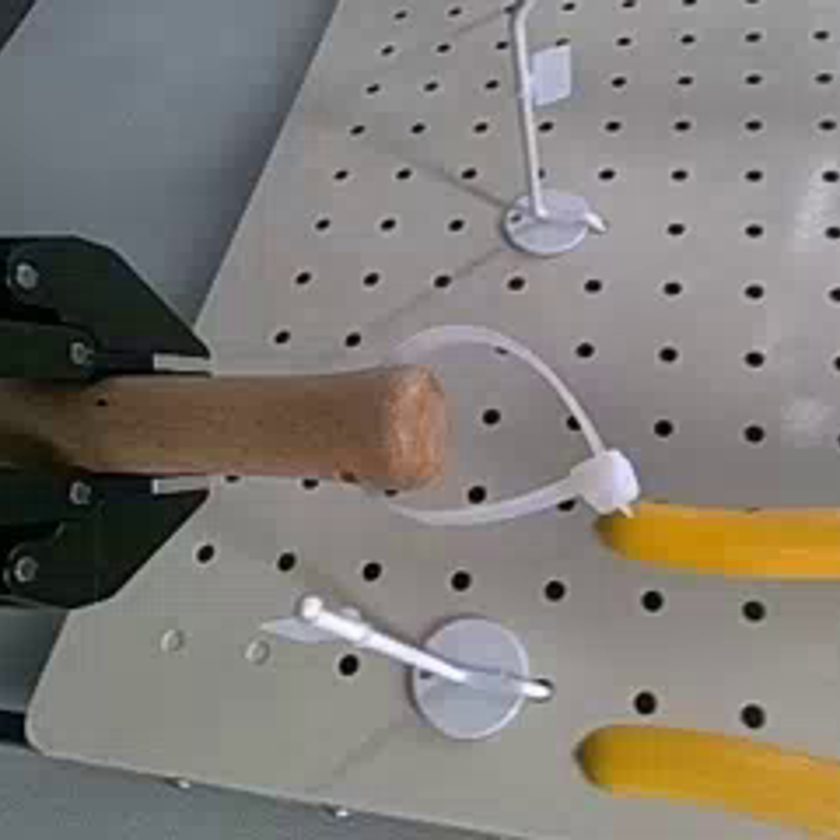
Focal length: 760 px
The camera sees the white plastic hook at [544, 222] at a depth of 30cm.
